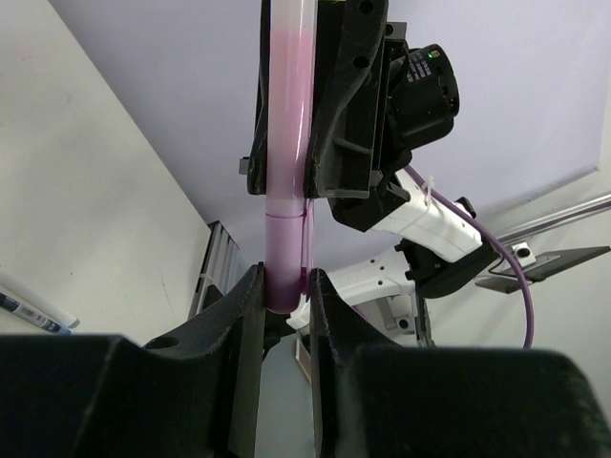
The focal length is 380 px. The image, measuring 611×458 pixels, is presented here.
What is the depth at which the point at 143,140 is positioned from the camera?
655 mm

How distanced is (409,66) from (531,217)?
2.715ft

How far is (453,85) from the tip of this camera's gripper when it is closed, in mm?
196

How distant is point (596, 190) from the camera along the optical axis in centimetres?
91.9

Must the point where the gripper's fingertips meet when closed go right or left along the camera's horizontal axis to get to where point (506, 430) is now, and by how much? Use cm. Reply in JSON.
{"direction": "right", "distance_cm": 2.2}

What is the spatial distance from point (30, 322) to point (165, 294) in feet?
0.724

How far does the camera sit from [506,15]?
0.644m

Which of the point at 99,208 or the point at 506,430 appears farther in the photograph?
the point at 99,208

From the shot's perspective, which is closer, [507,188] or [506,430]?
[506,430]

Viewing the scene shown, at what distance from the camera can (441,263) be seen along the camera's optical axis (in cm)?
50.3

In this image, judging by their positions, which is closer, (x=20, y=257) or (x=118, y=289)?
(x=20, y=257)

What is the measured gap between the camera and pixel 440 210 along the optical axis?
0.406 metres

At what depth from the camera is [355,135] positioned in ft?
0.618

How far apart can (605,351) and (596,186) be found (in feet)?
2.630

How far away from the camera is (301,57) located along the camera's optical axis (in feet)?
0.391

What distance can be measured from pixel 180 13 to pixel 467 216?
54.1 cm

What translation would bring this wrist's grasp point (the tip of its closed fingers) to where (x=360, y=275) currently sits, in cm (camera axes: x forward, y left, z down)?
(39.7, -8.8, 4.6)

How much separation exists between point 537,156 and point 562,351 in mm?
888

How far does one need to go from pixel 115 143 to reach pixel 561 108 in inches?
33.77

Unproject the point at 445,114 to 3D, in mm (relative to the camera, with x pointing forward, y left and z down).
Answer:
(270, -103, -85)

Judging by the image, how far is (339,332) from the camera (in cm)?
8.3

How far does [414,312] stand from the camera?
792mm

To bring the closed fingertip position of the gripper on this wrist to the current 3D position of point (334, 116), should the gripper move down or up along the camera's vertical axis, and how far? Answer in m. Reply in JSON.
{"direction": "up", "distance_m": 0.063}

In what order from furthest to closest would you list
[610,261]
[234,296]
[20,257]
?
[610,261] > [20,257] > [234,296]

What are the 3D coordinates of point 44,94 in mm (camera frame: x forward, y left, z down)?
(461, 325, -171)

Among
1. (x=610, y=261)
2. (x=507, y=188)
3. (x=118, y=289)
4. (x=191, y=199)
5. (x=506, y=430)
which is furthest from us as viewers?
(x=610, y=261)

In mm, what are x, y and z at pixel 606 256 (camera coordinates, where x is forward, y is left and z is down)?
(1091, -894, 73)
